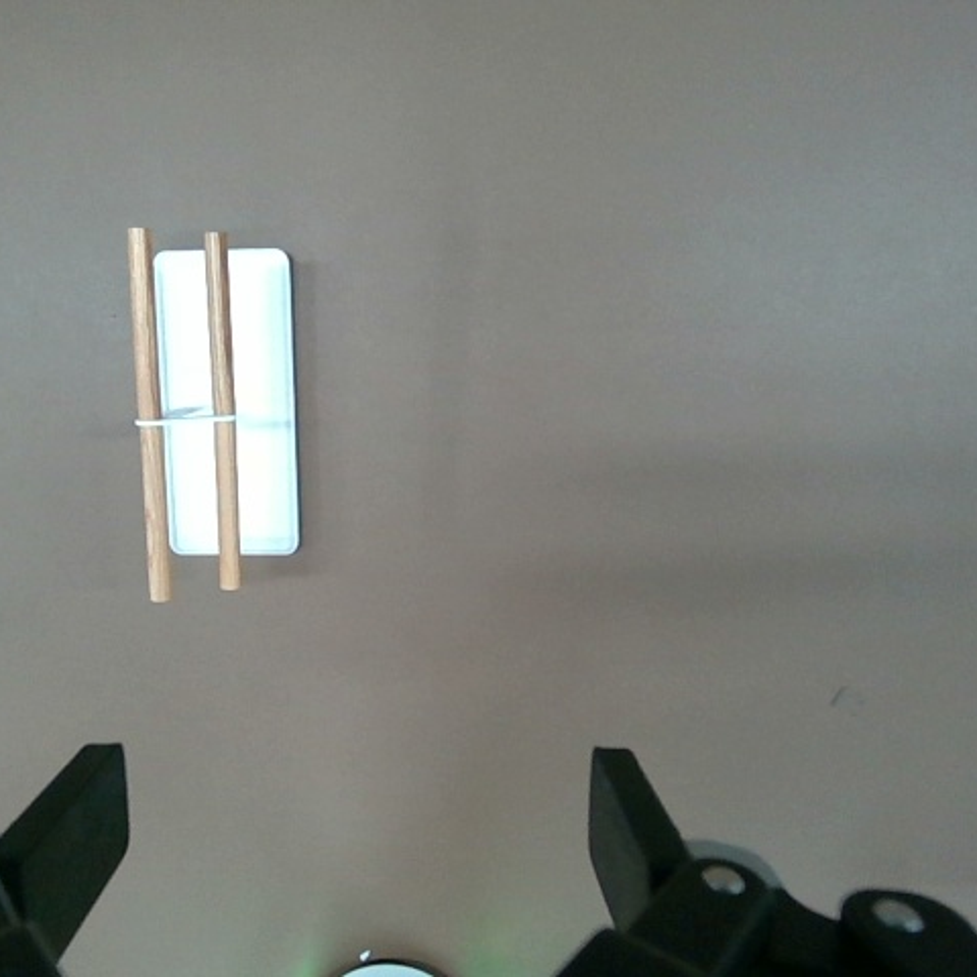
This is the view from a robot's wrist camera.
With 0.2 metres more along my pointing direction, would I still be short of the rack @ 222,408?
yep
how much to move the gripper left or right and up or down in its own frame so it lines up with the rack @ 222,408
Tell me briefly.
Shift 122 millimetres to the left and 90 millimetres up.
